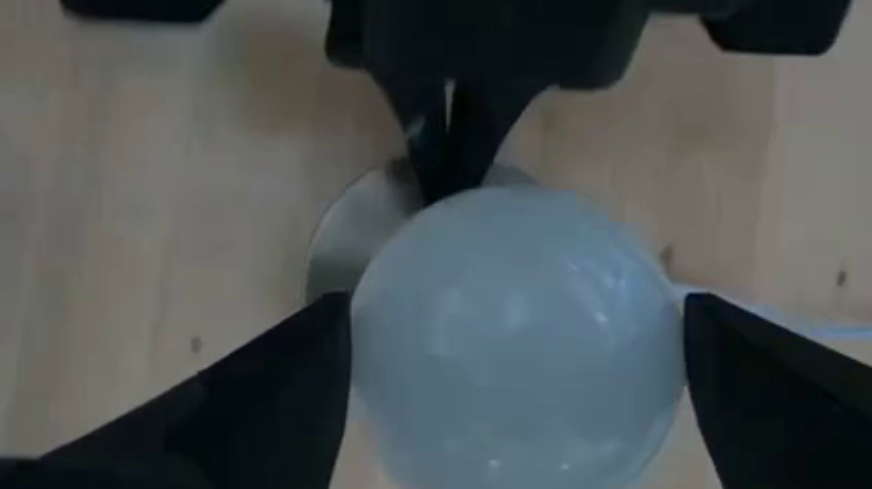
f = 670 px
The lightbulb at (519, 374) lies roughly 1.1 centimetres from the fingertips.
